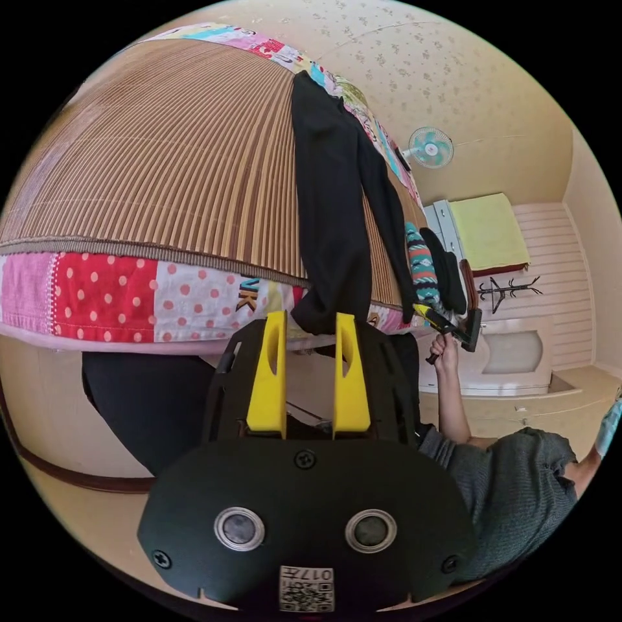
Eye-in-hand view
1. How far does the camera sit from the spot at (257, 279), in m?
About 0.246 m
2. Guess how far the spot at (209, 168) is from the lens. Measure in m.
About 0.184 m
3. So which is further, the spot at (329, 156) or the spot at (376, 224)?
The spot at (376, 224)
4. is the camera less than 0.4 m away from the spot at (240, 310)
Yep
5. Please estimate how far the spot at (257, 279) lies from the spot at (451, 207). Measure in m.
About 3.014 m
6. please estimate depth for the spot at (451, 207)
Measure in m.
About 1.858 m
